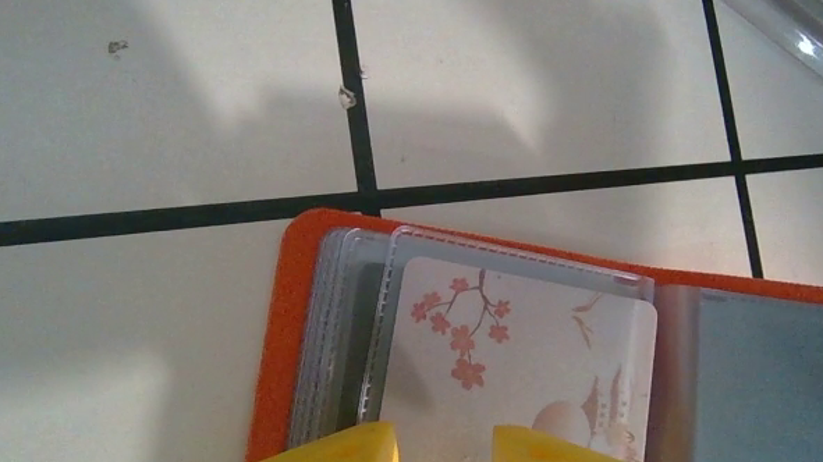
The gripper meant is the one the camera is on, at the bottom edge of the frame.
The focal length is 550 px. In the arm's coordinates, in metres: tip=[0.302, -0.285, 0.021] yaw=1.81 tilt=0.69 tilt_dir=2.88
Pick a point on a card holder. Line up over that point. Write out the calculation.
Card holder: at (273, 359)
Spot straight below the gripper: (430, 445)
Offset right in the picture ≈ -0.027 m
Offset up in the picture ≈ 0.016 m
Picture right, in the arm's axes = (cos(yaw), sin(yaw)) = (cos(1.81), sin(1.81)) = (-0.237, 0.972)
Picture up, in the arm's axes = (-sin(yaw), cos(yaw)) = (-0.972, -0.237)
Move = offset right * picture right + offset up * picture up = -0.027 * (-0.237, 0.972) + 0.016 * (-0.972, -0.237) = (-0.009, -0.030) m
Target = tip + move = (0.302, -0.285) + (-0.009, -0.030) = (0.293, -0.315) m
Distance to move = sqrt((-0.009)^2 + (-0.030)^2) = 0.031 m
Lined up to begin with (within 0.02 m)? 0.031 >= 0.02, so no
